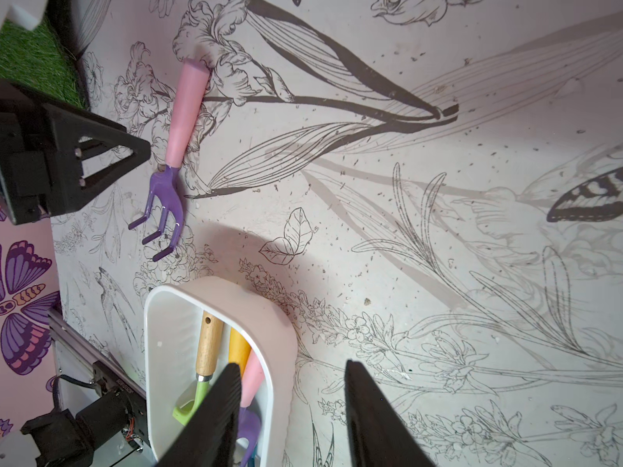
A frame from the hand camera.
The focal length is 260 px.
Prompt: If I'm looking through this camera, how far away is the surface at (56, 187)?
Response: around 16.0 cm

Prompt: If I'm looking through this camera, how far away is the box wall seen at (277, 343)?
Response: around 22.1 cm

Prompt: If I'm looking through this camera, how far away is the surface at (77, 60)?
Response: around 34.7 cm

Prompt: If I'm looking through this camera, how far away is the surface at (240, 278)?
Response: around 28.5 cm

